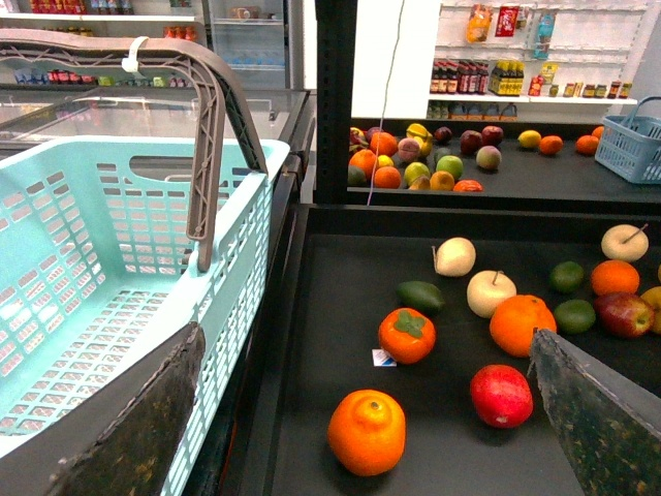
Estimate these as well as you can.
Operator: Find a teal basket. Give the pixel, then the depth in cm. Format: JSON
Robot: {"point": [83, 258], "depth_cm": 49.1}
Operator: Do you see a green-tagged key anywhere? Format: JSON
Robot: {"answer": false}
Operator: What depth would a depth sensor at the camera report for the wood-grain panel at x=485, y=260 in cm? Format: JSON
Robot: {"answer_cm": null}
